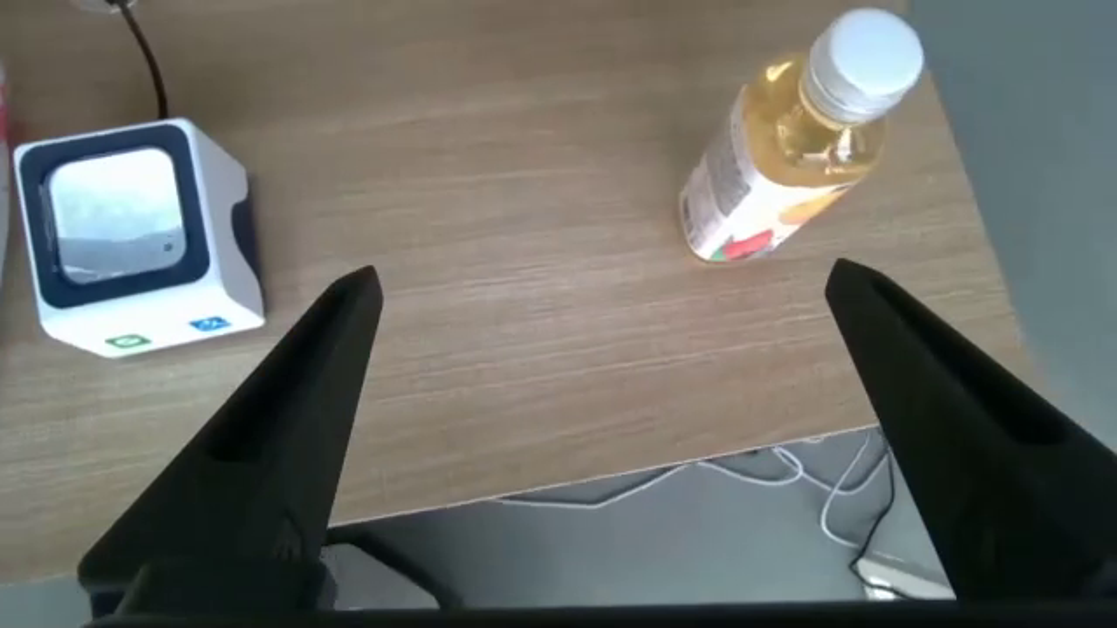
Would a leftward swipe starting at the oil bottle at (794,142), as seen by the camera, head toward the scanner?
yes
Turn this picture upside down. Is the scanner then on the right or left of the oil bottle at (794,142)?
right
